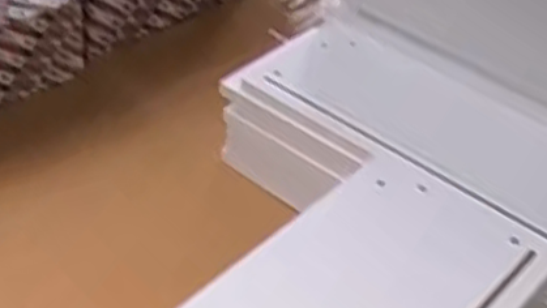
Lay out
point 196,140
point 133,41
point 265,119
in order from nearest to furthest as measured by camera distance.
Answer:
point 265,119
point 196,140
point 133,41

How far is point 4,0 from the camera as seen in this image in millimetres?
787

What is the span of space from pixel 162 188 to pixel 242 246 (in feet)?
0.300

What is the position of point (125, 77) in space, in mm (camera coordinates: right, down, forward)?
(-152, -79, 930)

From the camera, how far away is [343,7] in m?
0.835

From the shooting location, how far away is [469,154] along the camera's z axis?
0.805m

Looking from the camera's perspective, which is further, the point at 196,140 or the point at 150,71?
the point at 150,71

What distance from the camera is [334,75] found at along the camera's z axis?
0.828 metres

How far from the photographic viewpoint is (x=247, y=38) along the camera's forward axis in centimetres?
111.5

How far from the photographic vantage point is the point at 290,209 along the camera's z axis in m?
0.793

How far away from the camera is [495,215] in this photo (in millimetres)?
660

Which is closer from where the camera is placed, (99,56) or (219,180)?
(219,180)

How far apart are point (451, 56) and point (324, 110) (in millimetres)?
141

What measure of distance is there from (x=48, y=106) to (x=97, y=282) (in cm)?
19.3

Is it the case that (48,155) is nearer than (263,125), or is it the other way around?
(263,125)

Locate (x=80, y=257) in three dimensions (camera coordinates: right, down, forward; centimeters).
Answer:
(-17.3, 9.3, 81.4)

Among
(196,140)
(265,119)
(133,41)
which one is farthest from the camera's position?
(133,41)

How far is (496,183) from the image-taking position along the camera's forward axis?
0.800 m

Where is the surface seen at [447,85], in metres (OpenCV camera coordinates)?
(0.151, -0.060, 0.802)

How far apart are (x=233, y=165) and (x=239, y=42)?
1.095 feet

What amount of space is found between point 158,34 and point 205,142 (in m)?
0.195

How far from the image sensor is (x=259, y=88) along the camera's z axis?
75.7 cm

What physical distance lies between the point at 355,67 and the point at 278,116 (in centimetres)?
11.6
